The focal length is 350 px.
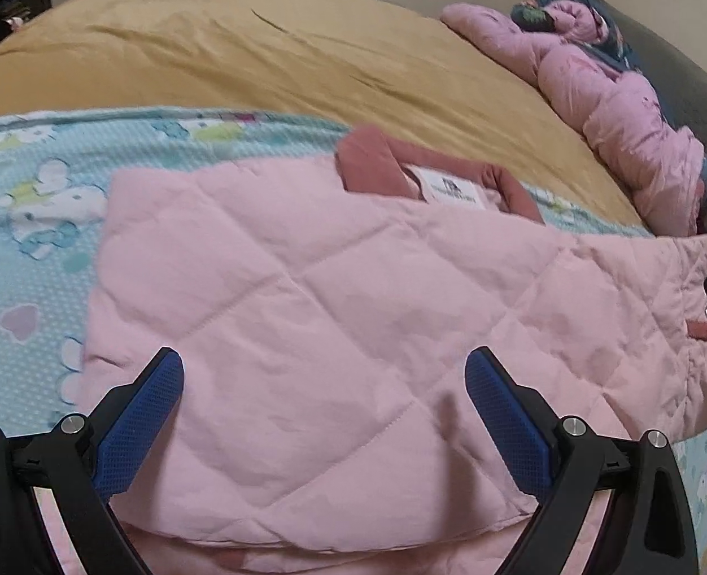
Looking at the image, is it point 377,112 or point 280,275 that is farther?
point 377,112

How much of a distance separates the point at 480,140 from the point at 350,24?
530 mm

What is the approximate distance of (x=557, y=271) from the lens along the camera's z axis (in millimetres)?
189

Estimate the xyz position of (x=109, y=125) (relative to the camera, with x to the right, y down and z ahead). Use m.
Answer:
(-0.241, -0.158, 0.255)

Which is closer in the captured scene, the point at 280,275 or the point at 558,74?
the point at 280,275

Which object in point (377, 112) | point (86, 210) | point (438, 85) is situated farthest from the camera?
point (438, 85)

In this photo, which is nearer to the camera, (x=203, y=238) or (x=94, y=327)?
(x=94, y=327)

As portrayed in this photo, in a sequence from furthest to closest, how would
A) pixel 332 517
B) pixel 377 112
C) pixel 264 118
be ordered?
1. pixel 377 112
2. pixel 264 118
3. pixel 332 517

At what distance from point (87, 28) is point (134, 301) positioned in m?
0.679

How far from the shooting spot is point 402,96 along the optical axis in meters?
0.469

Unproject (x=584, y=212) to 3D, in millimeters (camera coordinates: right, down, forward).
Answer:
(371, -109, 457)

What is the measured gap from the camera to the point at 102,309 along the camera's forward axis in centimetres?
12.7

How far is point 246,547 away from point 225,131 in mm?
324

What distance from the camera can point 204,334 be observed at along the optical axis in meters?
0.133

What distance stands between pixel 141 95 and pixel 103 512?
0.414m

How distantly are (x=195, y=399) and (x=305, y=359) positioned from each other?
4.6 centimetres

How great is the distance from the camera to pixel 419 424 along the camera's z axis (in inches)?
5.11

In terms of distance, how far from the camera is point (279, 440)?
0.115 m

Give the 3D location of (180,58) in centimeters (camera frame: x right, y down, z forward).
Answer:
(-23.7, -31.7, 36.3)

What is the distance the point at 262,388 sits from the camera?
0.125m

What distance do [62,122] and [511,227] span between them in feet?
1.398

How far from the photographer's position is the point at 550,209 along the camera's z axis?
0.420 metres

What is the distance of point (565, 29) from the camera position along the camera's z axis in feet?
2.816
